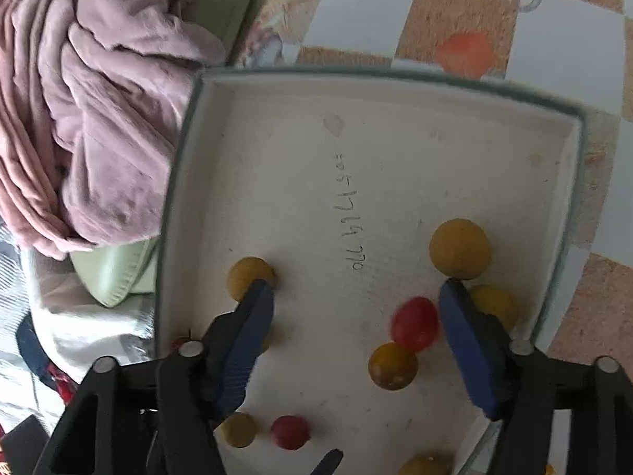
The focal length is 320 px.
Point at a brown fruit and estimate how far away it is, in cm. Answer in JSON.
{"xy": [460, 246], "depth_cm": 11.8}
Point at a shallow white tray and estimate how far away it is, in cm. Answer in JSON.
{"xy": [419, 152], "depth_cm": 14.7}
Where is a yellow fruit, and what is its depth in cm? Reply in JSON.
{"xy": [491, 300], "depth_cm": 11.3}
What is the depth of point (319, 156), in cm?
16.9
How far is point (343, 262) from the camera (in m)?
0.158
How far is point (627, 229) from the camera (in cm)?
10.6
